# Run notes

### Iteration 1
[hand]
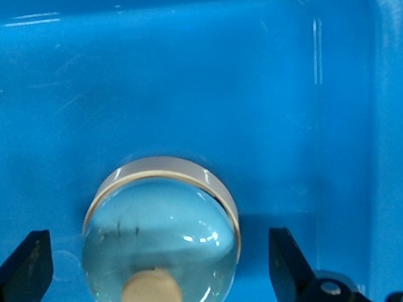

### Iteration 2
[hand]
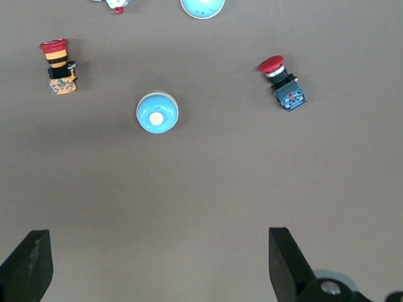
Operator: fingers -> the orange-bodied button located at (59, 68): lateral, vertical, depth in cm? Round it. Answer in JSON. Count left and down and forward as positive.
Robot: {"left_cm": 17, "down_cm": -6, "forward_cm": 38}
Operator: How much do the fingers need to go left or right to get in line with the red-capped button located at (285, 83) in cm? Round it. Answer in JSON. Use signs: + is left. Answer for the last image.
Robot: {"left_cm": -16}
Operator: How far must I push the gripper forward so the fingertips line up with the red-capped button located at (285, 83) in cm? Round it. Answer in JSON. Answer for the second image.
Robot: {"answer_cm": 38}
